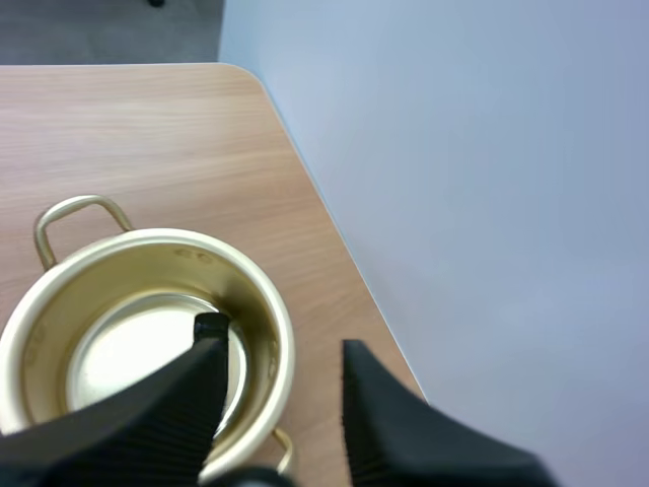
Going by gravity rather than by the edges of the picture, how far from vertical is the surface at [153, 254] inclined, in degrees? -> 9
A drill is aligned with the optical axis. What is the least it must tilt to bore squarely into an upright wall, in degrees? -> 54
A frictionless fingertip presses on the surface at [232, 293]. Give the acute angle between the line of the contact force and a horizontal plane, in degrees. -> 9
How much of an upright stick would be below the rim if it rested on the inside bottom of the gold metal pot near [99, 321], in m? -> 0.069
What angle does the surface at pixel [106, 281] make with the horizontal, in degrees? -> 86
